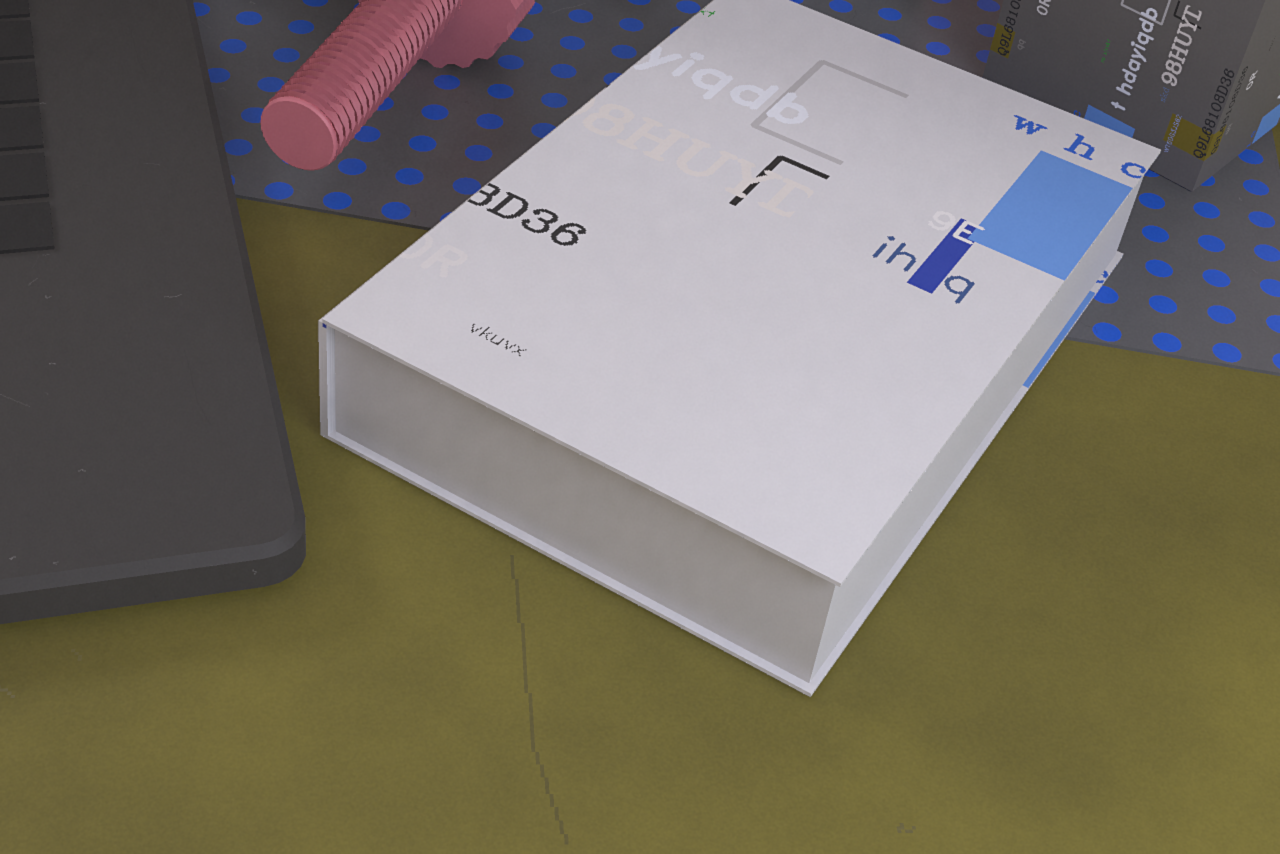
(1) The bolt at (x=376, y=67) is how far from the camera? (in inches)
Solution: about 17.3 inches
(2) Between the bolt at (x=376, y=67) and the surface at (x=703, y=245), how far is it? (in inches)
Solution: about 3.9 inches
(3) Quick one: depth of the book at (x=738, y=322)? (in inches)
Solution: about 15.0 inches
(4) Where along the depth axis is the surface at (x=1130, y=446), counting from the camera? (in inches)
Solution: about 16.4 inches
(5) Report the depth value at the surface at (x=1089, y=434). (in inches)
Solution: about 16.5 inches
